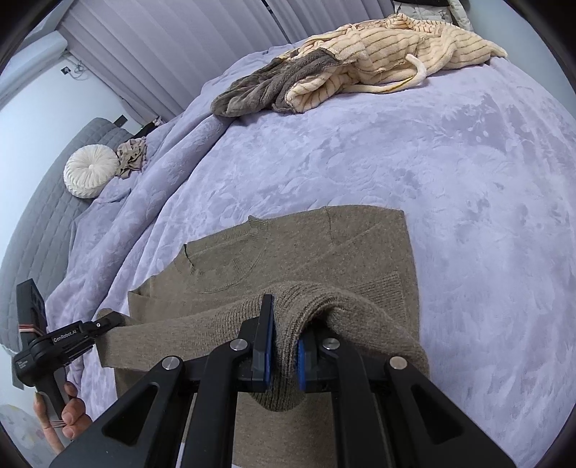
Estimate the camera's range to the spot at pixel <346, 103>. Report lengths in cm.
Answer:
32cm
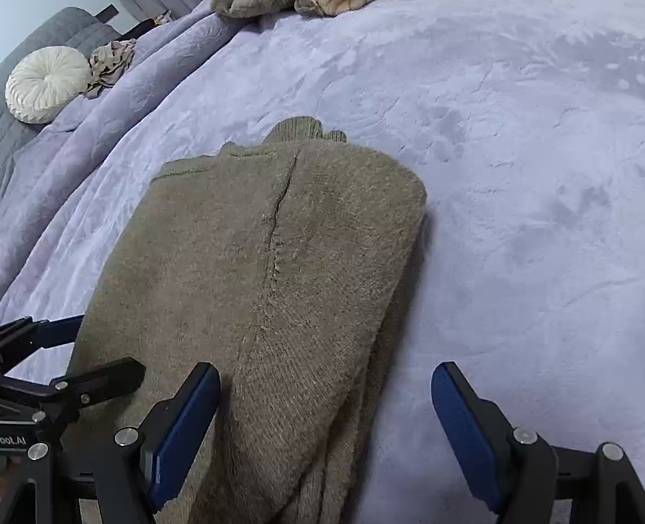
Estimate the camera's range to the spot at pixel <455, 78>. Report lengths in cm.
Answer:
19cm
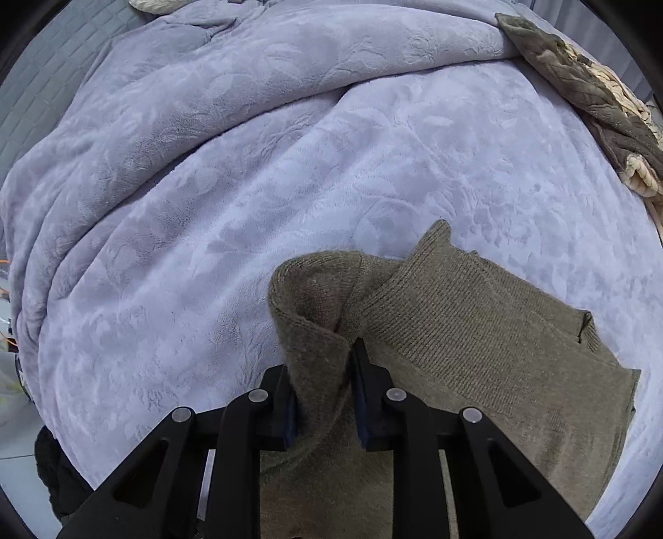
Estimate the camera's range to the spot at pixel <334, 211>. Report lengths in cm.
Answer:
18cm
